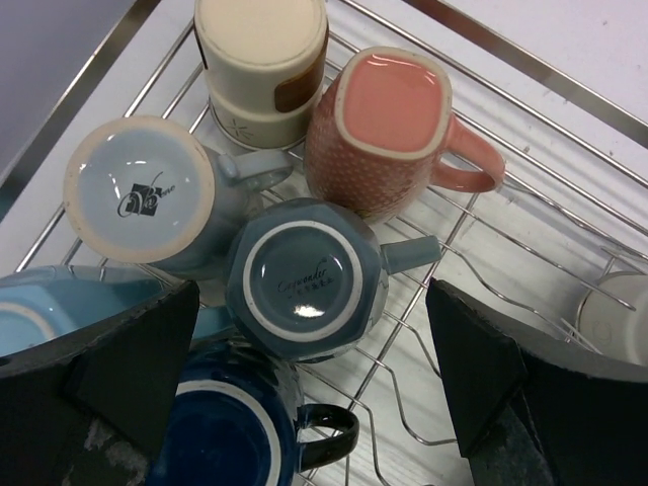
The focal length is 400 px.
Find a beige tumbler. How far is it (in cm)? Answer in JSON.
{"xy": [261, 66], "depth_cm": 18.9}
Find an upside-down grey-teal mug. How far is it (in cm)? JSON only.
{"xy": [304, 278], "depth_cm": 15.5}
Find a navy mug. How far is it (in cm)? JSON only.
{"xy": [228, 430], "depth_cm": 17.2}
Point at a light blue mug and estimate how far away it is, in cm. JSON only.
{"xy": [142, 197], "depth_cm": 17.5}
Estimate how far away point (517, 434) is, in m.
0.086
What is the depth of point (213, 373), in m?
0.178
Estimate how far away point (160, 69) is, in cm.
29.7
